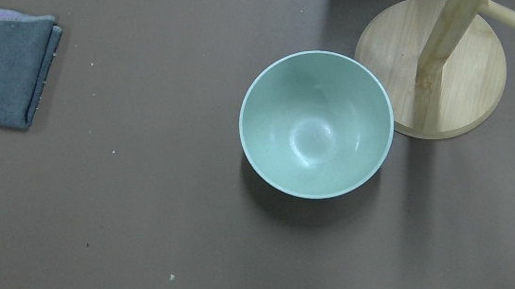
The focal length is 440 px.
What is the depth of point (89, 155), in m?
0.446
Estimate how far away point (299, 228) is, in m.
0.416
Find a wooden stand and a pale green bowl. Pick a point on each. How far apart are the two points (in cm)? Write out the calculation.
Wooden stand: pixel (444, 77), depth ≈ 43.6 cm
Pale green bowl: pixel (317, 120), depth ≈ 43.2 cm
Difference in the image plane ≈ 13.4 cm
Depth difference = 43.6 − 43.2 = 0.4 cm
Straight-line distance = √(difference in the image plane² + depth difference²) = √(13.4² + 0.4²) = 13.4 cm
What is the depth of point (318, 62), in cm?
40.7
